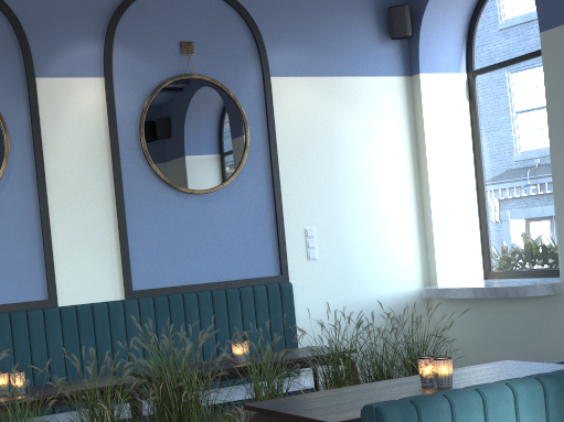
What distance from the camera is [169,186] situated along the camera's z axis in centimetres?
689

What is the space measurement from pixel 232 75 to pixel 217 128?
42 centimetres

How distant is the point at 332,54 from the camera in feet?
25.1

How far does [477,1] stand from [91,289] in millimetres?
3859

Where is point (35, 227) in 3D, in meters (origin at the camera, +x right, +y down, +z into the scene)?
(-1.63, 0.11, 6.39)

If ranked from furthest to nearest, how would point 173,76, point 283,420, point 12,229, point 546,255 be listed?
point 546,255 > point 173,76 > point 12,229 > point 283,420

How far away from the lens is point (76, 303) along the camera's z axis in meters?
6.49

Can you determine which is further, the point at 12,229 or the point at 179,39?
the point at 179,39

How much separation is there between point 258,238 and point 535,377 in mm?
4483

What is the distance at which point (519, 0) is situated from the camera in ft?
25.1

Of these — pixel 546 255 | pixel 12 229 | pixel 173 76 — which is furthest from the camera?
pixel 546 255

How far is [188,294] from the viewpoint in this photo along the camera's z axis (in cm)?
682

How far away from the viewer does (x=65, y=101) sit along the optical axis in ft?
21.6

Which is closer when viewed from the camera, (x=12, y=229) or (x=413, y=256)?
(x=12, y=229)

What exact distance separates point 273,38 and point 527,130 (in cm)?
205

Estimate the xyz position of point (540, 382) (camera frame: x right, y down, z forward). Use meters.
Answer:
(0.73, 0.49, 2.80)

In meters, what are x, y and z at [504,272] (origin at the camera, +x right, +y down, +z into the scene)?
(1.76, 0.50, 7.88)

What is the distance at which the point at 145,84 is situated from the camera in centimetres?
687

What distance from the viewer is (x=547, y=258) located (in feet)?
24.6

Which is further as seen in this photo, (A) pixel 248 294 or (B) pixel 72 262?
(A) pixel 248 294

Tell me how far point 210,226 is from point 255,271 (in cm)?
49

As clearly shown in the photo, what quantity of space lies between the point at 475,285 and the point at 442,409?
186 inches

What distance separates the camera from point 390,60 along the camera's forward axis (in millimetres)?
7929
